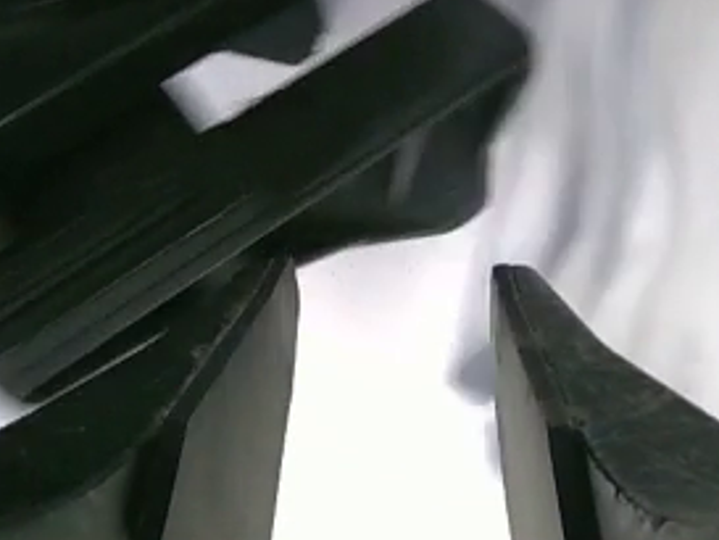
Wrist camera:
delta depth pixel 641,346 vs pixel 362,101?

roughly 12.6 centimeters

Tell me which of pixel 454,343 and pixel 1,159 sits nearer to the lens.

pixel 1,159

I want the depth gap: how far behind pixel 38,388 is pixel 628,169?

roughly 12.0 centimeters

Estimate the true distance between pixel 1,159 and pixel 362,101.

roughly 5.5 centimeters

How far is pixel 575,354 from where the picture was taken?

roughly 10.5 centimeters

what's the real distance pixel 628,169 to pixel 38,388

roughly 17.4 centimeters

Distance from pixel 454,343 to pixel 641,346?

roughly 5.4 centimeters

